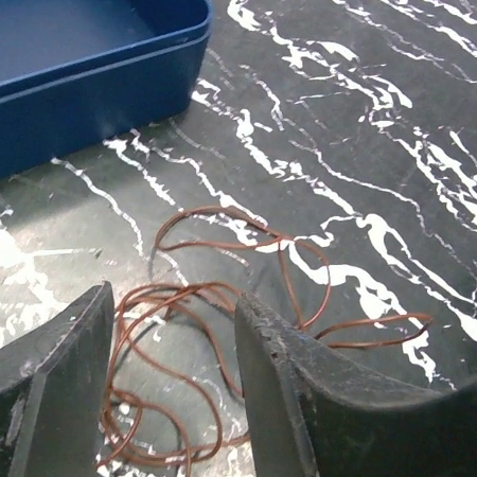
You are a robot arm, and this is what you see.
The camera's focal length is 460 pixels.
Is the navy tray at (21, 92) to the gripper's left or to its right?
Left.
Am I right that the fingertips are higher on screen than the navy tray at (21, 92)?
No.
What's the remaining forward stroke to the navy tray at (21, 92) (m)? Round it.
Roughly 0.10 m.
